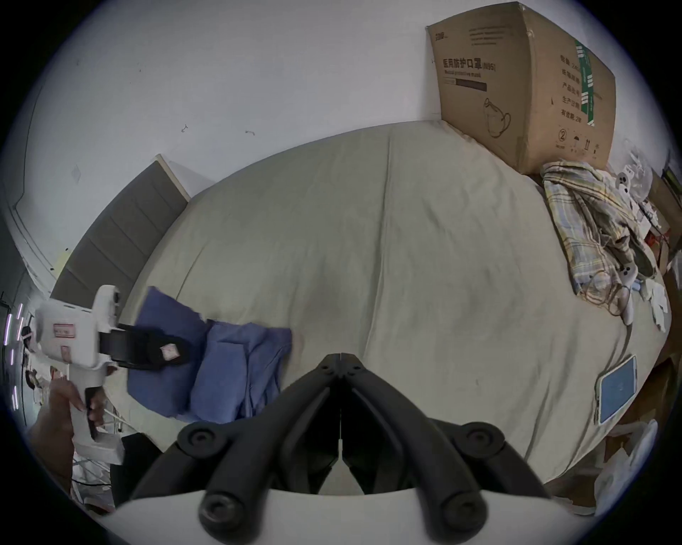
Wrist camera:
Prompt: Check whether the distance from the camera to the spot at column 228, row 167 is below 140 cm.
Response: Yes

Prompt: nearer the camera? the spot at column 439, row 396 or the spot at column 291, row 425
Response: The spot at column 291, row 425

Prompt: So how far away from us is the spot at column 447, row 309 in this picture?
Response: ~23.0 cm

Prompt: How far back from the lens is the spot at column 431, row 264?
Response: ~27.5 cm

Prompt: The spot at column 214, row 153 is how far from the camera?
Response: ~82.5 cm

Prompt: Could you work out the distance between the spot at column 431, row 264 and the spot at column 214, row 153?
Response: ~116.9 cm

Prompt: How far from the camera would you say the spot at column 321, row 153 is?
Response: ~66.8 cm

Prompt: How far do you reckon the spot at column 321, row 153 is from the spot at column 228, row 167?
Response: ~61.7 cm

